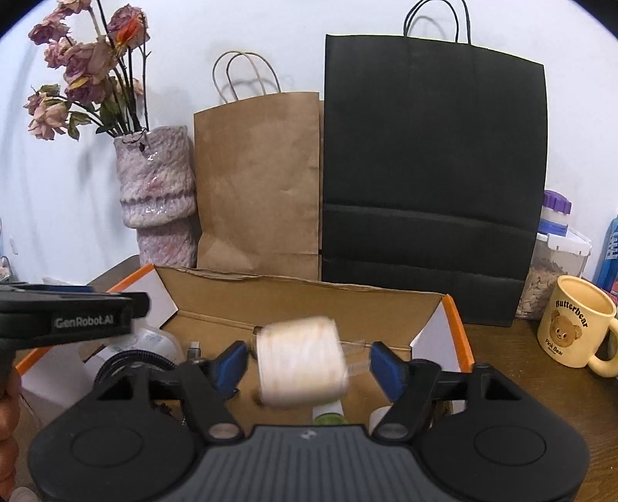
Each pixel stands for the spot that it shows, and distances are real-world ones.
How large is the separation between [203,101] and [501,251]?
1.619ft

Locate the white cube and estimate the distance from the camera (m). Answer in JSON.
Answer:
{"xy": [301, 361], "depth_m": 0.122}

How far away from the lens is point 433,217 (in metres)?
0.284

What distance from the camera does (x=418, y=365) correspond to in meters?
0.092

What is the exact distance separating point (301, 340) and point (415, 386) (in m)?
0.065

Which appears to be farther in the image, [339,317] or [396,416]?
[339,317]

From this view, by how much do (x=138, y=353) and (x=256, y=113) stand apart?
12.62 inches

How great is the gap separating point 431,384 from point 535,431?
0.120ft

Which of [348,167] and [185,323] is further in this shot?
[185,323]

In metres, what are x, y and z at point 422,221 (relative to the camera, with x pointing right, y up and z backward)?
(0.121, 0.062, -0.289)

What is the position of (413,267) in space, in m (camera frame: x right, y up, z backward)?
(0.118, 0.013, -0.314)

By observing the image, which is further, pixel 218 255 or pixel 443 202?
pixel 218 255

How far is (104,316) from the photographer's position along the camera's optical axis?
0.366 feet

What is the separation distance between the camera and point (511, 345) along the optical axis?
0.272 m

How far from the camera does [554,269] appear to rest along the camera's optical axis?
26.6cm

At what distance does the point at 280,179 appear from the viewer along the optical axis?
0.355m

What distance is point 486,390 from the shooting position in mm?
74

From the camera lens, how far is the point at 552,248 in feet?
0.811
